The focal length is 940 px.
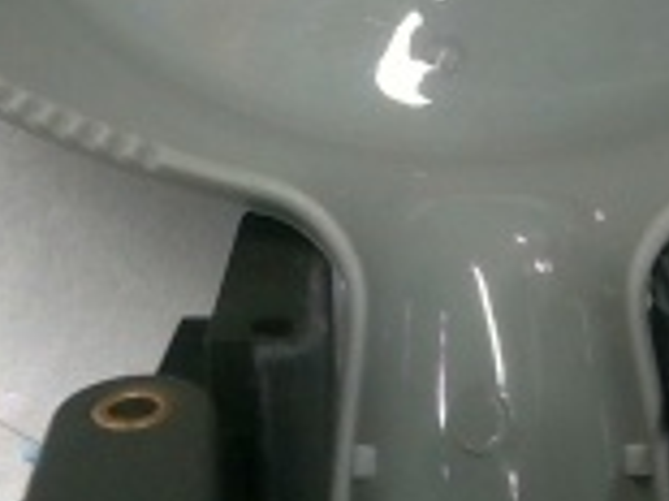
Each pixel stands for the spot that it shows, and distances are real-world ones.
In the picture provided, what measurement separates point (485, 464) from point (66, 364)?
0.193 ft

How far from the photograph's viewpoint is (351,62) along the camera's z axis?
0.389 ft

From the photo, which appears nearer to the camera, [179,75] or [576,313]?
[576,313]

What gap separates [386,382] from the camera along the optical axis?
0.087 m

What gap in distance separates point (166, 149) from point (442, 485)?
0.132 feet

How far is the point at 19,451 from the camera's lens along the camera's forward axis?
0.375ft

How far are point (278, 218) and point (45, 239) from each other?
0.144ft

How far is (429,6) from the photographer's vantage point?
0.121m

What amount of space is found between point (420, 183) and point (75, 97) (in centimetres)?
3.6

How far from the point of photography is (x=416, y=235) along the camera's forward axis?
3.69 inches

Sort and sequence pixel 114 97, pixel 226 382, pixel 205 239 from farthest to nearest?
pixel 205 239, pixel 114 97, pixel 226 382

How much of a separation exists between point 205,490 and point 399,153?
58 millimetres

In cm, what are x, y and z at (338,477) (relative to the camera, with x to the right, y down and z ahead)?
(0.0, 2.0, 8.1)

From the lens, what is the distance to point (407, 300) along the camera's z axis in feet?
0.295

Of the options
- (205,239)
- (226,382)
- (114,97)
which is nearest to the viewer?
(226,382)

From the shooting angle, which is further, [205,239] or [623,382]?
[205,239]

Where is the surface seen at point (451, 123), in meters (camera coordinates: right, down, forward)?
(0.014, -0.015, 0.115)

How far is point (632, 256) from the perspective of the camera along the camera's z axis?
0.287ft

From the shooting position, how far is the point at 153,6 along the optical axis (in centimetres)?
12.1

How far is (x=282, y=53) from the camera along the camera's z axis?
0.119m

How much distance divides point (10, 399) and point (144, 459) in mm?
56

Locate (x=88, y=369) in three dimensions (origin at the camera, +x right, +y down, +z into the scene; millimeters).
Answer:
(-30, 15, 117)

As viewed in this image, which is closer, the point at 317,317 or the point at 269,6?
the point at 317,317
